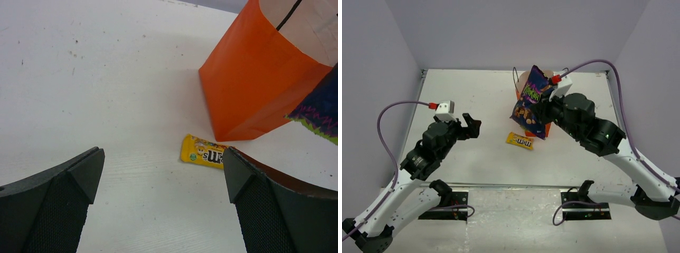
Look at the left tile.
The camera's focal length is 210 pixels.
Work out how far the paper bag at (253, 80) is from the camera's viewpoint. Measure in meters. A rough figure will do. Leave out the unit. 0.33
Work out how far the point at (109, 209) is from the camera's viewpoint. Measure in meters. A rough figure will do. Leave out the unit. 0.35
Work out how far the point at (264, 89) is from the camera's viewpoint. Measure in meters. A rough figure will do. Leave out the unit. 0.33
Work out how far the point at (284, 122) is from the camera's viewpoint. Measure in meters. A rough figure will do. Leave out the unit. 0.43
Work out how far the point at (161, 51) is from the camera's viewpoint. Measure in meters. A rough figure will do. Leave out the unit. 0.52
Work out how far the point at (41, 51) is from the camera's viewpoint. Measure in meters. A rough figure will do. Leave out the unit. 0.42
